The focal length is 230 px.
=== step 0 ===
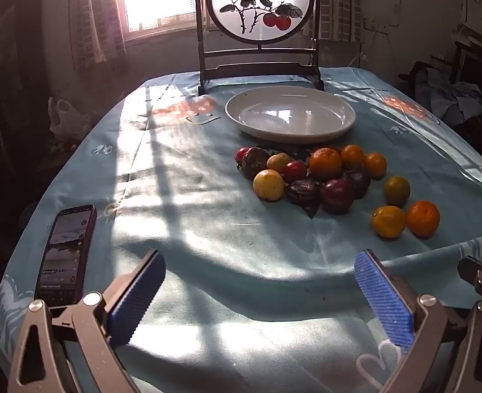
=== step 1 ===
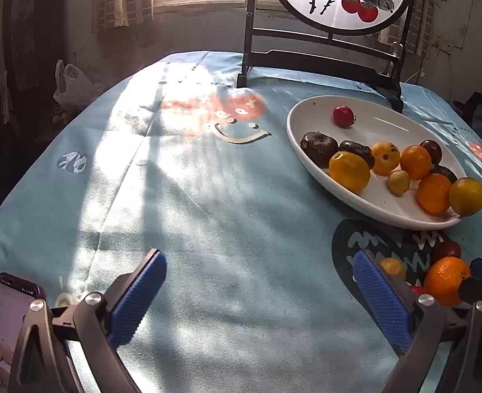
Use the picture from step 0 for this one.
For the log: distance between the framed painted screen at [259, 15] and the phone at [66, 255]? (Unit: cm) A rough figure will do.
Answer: 70
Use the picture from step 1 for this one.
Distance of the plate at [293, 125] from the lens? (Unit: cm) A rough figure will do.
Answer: 25
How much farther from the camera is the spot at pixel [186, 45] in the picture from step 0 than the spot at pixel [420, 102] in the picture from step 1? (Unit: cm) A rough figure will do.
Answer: 62
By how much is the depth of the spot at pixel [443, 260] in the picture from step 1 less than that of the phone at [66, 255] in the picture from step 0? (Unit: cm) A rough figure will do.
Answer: 9
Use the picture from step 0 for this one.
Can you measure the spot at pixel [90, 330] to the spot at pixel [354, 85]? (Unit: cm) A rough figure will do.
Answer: 77
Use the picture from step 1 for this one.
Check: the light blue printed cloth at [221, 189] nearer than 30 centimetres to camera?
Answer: yes
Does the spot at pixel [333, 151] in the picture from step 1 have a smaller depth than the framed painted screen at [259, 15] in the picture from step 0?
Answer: yes
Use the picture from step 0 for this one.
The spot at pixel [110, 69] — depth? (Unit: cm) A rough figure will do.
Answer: 109
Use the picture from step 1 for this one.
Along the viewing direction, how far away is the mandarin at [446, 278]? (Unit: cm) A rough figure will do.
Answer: 12
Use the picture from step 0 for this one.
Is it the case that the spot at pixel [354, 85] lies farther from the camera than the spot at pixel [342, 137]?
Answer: yes
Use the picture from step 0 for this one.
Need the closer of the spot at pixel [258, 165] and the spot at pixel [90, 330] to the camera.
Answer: spot at pixel [90, 330]
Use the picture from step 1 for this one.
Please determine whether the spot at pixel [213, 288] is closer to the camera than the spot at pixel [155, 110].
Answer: yes
